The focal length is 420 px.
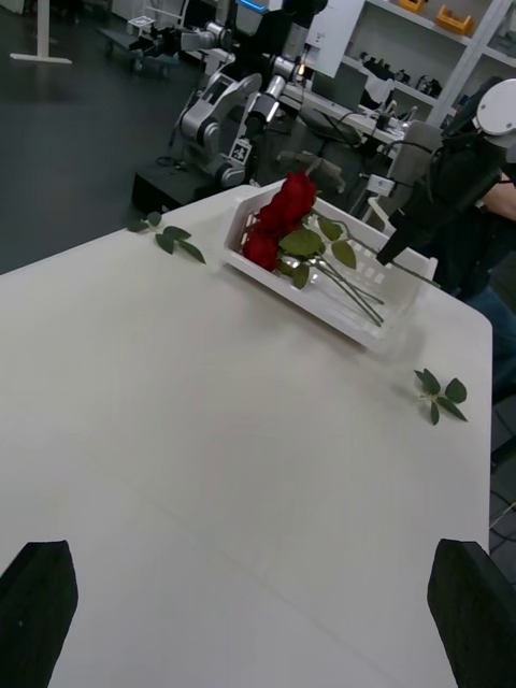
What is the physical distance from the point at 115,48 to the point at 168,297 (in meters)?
5.714

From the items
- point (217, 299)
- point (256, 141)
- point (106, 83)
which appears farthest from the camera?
point (106, 83)

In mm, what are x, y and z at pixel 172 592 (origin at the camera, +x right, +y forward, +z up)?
(-73, 365, -218)

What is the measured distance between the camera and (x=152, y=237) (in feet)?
2.555

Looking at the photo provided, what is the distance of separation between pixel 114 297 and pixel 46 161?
2333 mm

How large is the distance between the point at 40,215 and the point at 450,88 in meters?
4.647

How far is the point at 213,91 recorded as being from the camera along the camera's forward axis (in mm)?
2015

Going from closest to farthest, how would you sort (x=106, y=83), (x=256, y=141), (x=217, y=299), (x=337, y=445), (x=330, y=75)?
(x=337, y=445)
(x=217, y=299)
(x=256, y=141)
(x=330, y=75)
(x=106, y=83)

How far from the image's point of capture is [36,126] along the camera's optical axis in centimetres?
275.1

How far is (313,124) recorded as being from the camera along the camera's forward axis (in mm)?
3522

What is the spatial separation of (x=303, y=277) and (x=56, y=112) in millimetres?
3131

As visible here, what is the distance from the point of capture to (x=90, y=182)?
2453mm

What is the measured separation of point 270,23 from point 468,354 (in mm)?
1799

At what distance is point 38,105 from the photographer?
3.005m

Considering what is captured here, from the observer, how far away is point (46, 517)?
37.6cm

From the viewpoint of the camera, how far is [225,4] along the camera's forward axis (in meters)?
2.016

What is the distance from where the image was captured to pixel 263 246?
29.52 inches

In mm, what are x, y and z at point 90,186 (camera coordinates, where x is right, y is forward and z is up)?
(-949, 2412, 910)

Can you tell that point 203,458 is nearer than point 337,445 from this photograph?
Yes

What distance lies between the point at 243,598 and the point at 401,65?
595.7 centimetres

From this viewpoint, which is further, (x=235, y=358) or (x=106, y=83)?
(x=106, y=83)

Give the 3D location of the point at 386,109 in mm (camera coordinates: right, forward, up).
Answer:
(918, 2936, 1656)

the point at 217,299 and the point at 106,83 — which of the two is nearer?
the point at 217,299
